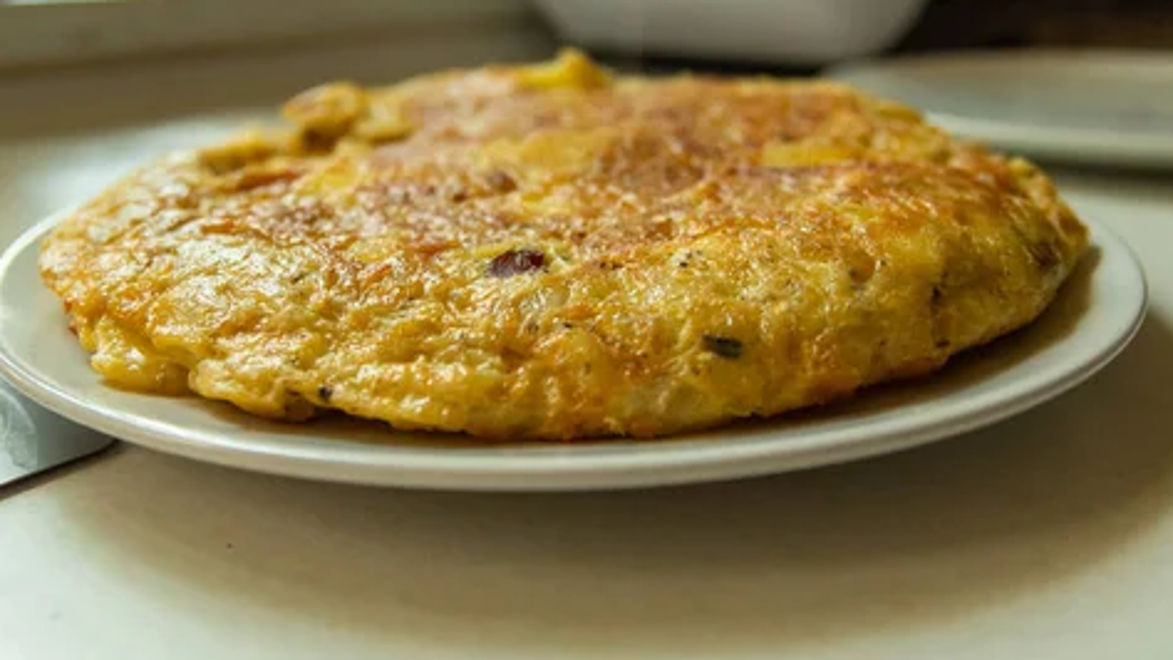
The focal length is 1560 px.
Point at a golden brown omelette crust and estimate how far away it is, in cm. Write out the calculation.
Position in the image: (561, 254)
Edges: (48, 276), (1082, 231)
Apparent span = sqrt((1082 - 48)**2 + (276 - 231)**2) = 1035 px
Physical span ~ 25.2 cm
Distance from the camera = focal length * physical span / apparent span = 1560 * 25.2 / 1035 = 38.0 cm
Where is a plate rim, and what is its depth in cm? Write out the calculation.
Position in the image: (549, 452)
Edges: (23, 393), (1134, 333)
Apparent span = sqrt((1134 - 23)**2 + (393 - 333)**2) = 1113 px
Physical span ~ 22.3 cm
Distance from the camera = focal length * physical span / apparent span = 1560 * 22.3 / 1113 = 31.3 cm
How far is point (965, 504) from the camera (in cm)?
34.7
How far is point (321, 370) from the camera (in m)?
0.34
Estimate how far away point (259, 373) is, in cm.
33.7
